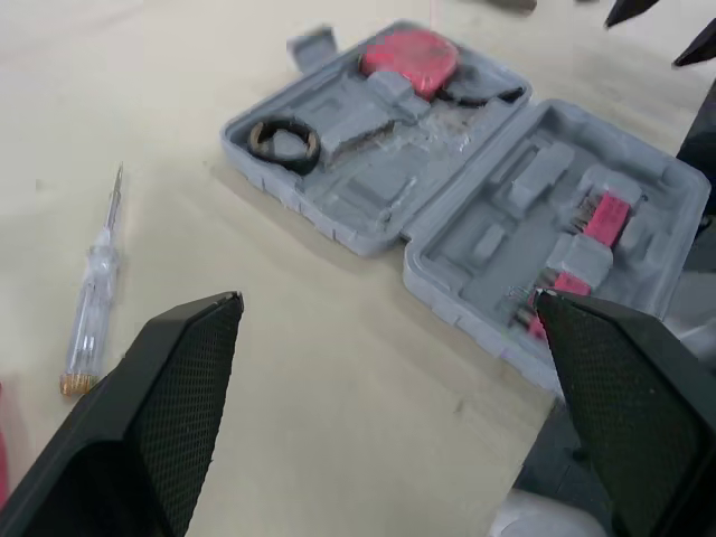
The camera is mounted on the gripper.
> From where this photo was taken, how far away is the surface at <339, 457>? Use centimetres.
17.8 centimetres
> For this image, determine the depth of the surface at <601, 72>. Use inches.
15.0 inches
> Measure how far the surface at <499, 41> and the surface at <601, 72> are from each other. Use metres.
0.093 metres
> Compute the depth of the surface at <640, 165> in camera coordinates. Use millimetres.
285 millimetres
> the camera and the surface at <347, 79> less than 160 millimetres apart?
no
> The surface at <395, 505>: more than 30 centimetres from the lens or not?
no
